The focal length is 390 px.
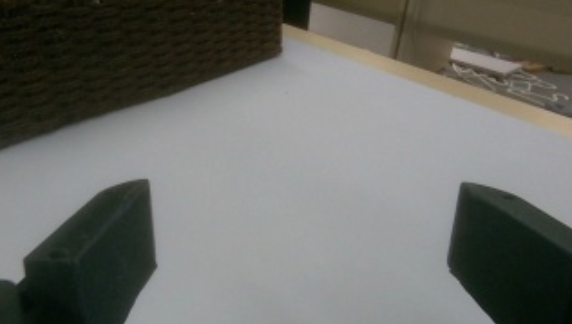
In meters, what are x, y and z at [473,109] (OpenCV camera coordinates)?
(0.202, -0.056, 0.437)

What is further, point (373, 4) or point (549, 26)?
point (373, 4)

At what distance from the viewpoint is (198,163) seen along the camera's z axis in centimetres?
33.7

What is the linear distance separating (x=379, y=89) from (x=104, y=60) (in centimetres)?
30.0

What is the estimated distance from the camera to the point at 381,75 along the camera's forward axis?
50.4cm

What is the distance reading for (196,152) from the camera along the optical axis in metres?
0.350

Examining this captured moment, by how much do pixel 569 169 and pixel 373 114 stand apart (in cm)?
17.7

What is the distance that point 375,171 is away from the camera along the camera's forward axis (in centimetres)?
34.1

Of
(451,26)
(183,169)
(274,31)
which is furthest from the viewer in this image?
(451,26)

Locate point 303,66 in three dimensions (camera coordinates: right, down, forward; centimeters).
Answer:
(2.2, -12.5, 51.9)

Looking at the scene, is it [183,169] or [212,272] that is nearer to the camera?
[212,272]

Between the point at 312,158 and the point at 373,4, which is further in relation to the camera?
the point at 373,4

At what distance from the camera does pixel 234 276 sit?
243 mm

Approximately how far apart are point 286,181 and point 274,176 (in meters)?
0.012

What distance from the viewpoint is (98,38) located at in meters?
0.359

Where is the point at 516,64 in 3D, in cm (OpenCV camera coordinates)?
(117.5, -49.8, 207.8)

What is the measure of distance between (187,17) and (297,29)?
0.290m

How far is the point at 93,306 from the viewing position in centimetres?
6.7

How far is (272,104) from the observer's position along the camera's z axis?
1.411ft

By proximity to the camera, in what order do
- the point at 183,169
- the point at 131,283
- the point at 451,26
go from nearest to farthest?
the point at 131,283 → the point at 183,169 → the point at 451,26

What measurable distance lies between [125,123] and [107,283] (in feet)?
1.121

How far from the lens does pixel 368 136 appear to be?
1.257 ft
